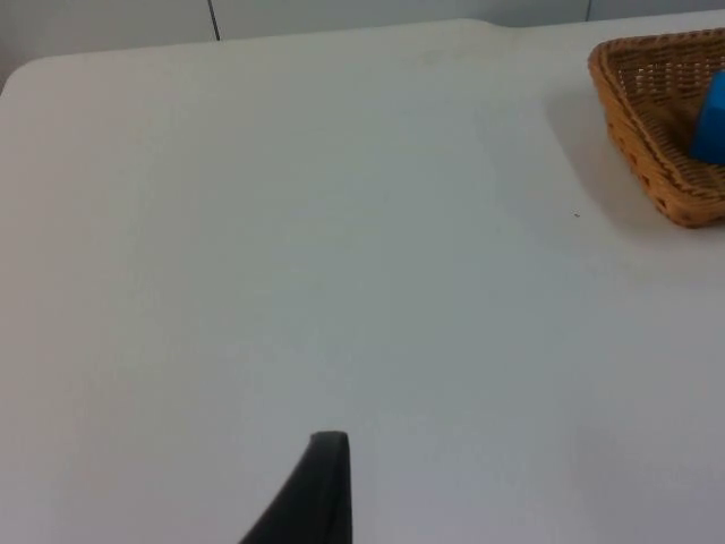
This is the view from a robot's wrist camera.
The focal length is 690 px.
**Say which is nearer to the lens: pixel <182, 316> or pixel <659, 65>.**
pixel <182, 316>

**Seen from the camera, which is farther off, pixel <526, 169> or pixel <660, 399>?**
pixel <526, 169>

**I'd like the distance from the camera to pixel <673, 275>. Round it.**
0.51 m

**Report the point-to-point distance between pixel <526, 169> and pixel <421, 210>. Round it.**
0.10 m

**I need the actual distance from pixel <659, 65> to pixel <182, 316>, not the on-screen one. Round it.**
0.45 m

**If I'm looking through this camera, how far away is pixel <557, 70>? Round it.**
0.69 m

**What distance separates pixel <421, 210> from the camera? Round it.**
0.57 m

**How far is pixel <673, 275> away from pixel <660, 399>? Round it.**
0.11 m

